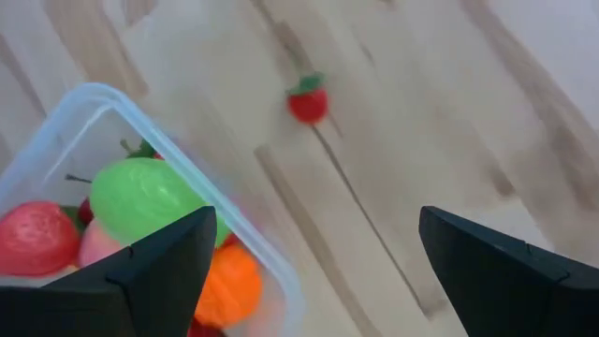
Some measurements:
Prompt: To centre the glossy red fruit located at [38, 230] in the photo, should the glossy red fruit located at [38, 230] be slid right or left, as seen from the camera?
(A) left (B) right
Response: (B) right

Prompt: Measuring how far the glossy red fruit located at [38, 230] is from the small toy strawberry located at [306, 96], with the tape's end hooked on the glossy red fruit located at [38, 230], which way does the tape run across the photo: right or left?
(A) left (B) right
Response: (B) right

